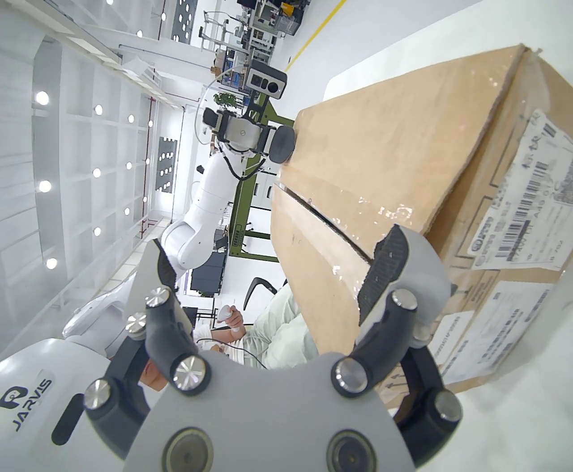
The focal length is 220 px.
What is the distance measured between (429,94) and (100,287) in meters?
7.06

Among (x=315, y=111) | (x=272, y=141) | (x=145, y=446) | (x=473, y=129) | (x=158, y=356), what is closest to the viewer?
(x=145, y=446)

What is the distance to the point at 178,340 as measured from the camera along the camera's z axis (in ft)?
0.22

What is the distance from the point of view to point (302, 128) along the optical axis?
1.027 feet

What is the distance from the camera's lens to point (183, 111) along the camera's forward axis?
6.13m

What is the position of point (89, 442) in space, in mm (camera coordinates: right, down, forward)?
(-251, 291, 250)

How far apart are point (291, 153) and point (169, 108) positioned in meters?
7.44

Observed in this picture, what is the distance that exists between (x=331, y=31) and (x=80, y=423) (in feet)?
10.48

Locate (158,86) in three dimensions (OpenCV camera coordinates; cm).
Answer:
(-327.3, -387.1, 569.4)

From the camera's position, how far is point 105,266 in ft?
17.73

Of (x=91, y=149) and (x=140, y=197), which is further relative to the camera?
(x=140, y=197)

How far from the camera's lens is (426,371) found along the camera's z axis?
0.07 m

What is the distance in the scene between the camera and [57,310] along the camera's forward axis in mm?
4053

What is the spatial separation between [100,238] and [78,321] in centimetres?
627.8

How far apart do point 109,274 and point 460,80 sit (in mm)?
7213

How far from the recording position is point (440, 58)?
0.27 meters

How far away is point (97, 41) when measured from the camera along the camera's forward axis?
12.169 ft

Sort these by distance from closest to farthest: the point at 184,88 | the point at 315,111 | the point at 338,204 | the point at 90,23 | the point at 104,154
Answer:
the point at 338,204
the point at 315,111
the point at 90,23
the point at 104,154
the point at 184,88

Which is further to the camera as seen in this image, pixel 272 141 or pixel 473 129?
pixel 272 141

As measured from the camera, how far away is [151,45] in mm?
4954

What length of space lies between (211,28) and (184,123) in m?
2.44

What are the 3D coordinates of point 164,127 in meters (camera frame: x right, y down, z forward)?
(-3.279, -2.912, 6.137)

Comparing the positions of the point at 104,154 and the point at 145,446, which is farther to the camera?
the point at 104,154
